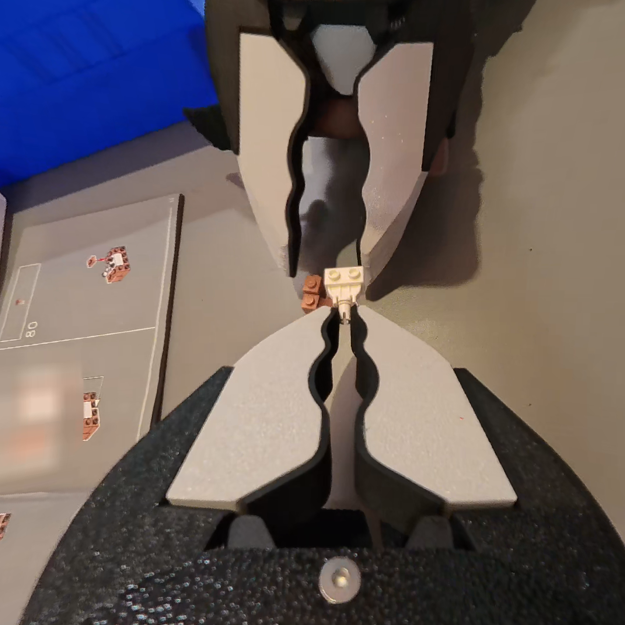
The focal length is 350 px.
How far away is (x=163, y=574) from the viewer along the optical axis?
0.049 m

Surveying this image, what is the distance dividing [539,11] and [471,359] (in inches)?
8.94

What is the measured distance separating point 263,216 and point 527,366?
0.443 feet

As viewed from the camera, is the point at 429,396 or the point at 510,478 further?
the point at 429,396

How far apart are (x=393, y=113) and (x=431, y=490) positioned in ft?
0.435

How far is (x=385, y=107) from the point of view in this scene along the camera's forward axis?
0.138m

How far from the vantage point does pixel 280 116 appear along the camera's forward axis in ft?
0.487

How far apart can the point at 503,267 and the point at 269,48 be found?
13.5 centimetres

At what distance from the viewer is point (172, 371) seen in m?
0.200

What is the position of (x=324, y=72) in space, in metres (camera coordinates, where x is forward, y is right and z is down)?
(0.166, 0.007, -0.105)

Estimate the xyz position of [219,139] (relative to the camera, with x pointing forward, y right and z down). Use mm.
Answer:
(218, -51, -97)

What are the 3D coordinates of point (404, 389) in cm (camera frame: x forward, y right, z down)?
(8.4, 2.3, 2.0)

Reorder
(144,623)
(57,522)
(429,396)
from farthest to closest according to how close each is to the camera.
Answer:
1. (57,522)
2. (429,396)
3. (144,623)

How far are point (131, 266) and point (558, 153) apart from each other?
9.97 inches

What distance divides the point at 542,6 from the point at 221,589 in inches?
12.78

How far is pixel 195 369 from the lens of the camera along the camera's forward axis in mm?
196

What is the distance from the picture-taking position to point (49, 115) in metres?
0.263

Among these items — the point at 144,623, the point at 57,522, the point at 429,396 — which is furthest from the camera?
the point at 57,522

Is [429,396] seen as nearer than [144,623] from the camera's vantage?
No

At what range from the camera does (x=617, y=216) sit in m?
0.158

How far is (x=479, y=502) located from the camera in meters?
0.057

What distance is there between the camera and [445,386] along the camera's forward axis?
0.276 ft

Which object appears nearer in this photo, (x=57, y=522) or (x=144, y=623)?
(x=144, y=623)
